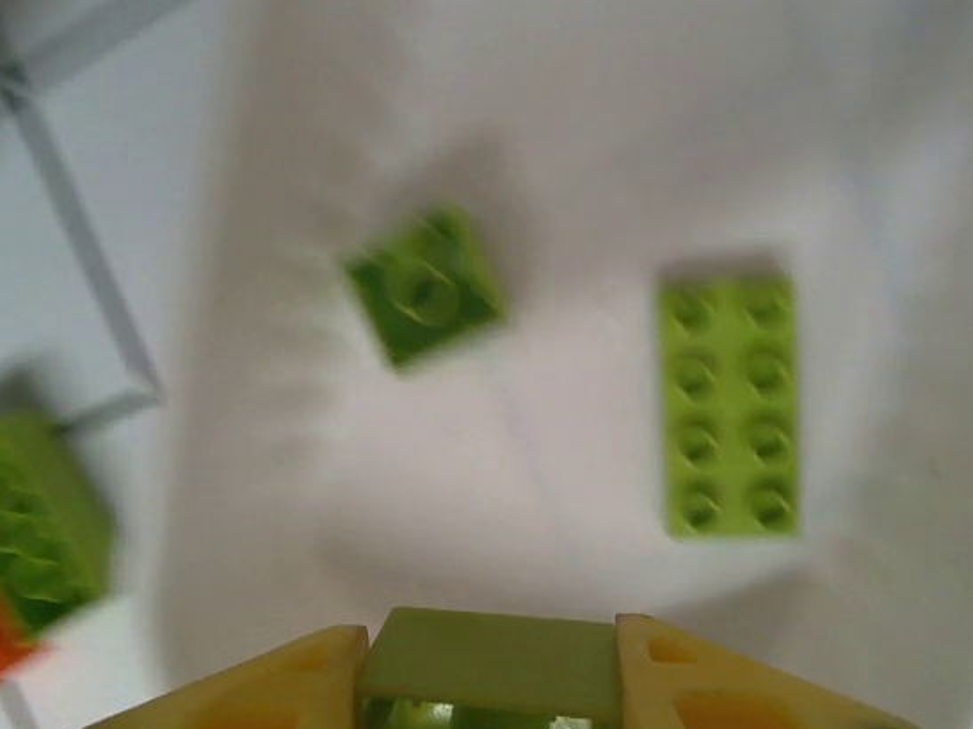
Which vertical direction in the frame gets the lime green lego seen at [728, 331] over to the white container seen at [630, 123]?
=> up
Is the lime green lego seen at [728, 331] narrow enough to grasp if the fingers open to 49 mm?
=> Yep
